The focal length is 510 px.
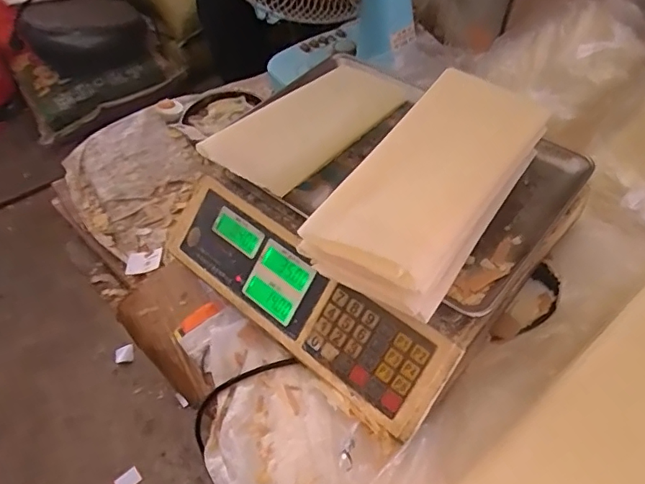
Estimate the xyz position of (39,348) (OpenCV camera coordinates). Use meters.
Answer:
(-0.602, 0.228, 1.095)

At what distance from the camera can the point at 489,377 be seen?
0.45 metres

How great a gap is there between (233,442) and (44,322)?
86.6 cm

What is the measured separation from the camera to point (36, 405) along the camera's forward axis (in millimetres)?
1027

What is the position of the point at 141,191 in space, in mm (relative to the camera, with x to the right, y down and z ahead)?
(-252, -71, 712)

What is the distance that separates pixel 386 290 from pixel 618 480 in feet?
0.72

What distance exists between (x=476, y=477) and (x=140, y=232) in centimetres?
49.9

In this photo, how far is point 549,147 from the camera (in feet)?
1.66

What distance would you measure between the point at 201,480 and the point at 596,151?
812 millimetres

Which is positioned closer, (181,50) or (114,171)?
(114,171)

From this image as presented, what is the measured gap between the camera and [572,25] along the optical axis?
2.148 ft

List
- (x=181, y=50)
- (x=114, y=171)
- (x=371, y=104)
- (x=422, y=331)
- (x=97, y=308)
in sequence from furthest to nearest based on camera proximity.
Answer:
(x=181, y=50)
(x=97, y=308)
(x=114, y=171)
(x=371, y=104)
(x=422, y=331)

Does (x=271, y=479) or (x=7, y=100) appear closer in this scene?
(x=271, y=479)

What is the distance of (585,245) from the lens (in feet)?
1.79

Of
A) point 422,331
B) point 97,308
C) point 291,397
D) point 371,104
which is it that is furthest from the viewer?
point 97,308

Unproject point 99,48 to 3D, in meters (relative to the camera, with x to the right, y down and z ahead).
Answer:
(-0.678, -0.589, 1.563)

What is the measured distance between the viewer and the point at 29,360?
1082 mm

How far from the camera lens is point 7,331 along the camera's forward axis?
113.4cm

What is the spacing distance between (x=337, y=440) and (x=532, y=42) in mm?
538

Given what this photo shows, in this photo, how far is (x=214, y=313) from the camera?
55.8cm

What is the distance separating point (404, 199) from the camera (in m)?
0.40

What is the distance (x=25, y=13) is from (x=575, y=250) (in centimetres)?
166.1

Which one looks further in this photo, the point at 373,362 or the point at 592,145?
the point at 592,145
